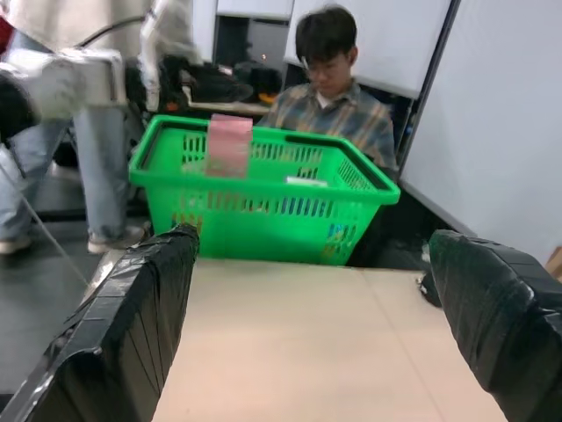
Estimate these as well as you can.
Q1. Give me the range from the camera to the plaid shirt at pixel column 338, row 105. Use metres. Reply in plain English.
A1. The plaid shirt at pixel column 338, row 105 sits 1.224 m from the camera.

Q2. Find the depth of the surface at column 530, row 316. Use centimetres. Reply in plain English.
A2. The surface at column 530, row 316 sits 6.1 cm from the camera.

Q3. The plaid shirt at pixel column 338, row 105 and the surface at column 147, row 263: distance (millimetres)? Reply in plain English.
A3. In the real scene, the plaid shirt at pixel column 338, row 105 and the surface at column 147, row 263 are separated by 1244 mm, point to point.

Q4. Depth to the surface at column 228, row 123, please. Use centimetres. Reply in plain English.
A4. The distance between the lens and the surface at column 228, row 123 is 50.7 cm.

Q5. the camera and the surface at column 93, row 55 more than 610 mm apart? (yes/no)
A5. no

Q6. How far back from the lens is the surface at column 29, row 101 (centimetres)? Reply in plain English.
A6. Looking through the camera, the surface at column 29, row 101 is about 33.9 cm away.

